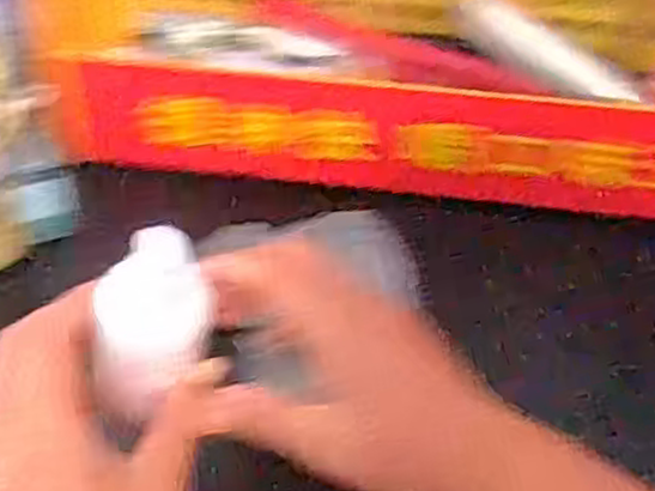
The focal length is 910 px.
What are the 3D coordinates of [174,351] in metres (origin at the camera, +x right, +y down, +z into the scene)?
(-0.063, 0.043, 0.381)

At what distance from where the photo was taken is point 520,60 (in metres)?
0.618

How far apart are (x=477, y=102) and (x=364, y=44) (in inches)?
4.05

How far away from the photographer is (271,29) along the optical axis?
2.095ft

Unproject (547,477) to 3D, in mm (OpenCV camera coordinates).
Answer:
(99, 102, 416)

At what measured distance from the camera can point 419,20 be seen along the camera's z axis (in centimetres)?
63.5

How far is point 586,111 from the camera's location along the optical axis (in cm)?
56.5

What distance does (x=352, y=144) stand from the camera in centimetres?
60.4

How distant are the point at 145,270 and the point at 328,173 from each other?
27.0 cm

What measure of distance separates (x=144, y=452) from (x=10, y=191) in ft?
0.815

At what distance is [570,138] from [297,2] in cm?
21.4

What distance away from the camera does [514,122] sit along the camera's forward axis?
0.576m

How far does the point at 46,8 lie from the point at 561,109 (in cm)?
33.7

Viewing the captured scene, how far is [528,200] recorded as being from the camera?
0.597m

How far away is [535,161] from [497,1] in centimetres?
11.7

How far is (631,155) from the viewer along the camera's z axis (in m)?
0.574

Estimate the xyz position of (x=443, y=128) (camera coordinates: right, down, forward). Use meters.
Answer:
(0.076, -0.077, 0.587)

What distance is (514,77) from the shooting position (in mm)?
622
